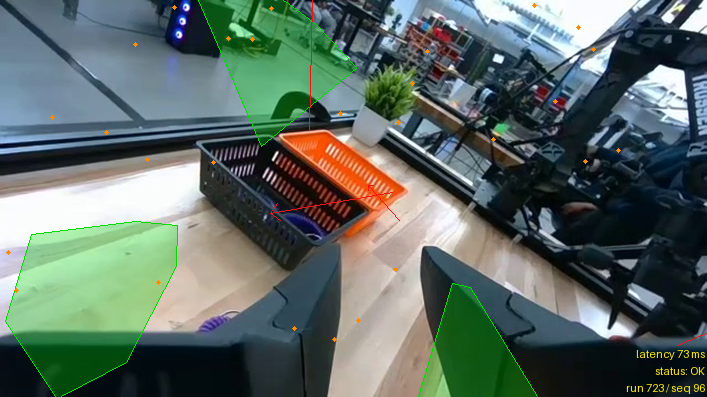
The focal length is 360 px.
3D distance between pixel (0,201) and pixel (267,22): 459 cm
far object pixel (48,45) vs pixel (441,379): pixel (48,45)
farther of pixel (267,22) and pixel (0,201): pixel (267,22)
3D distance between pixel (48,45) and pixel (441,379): 284 cm
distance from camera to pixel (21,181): 27 cm
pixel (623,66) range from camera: 58 cm
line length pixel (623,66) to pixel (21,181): 79 cm
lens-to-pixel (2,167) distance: 27 cm
